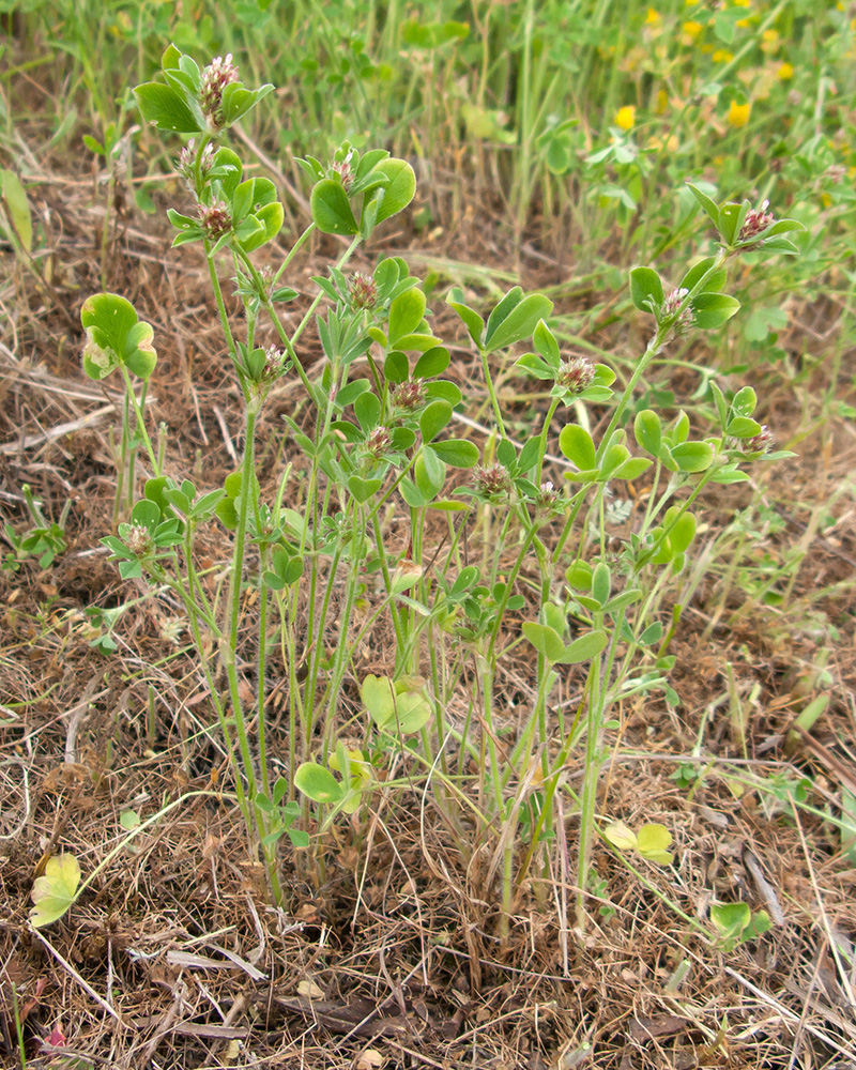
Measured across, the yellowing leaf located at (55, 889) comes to 11 mm.
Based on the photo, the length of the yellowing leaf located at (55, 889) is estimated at 22 mm.
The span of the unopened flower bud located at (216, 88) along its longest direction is 16 mm.
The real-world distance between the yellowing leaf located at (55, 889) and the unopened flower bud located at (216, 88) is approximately 207 mm.
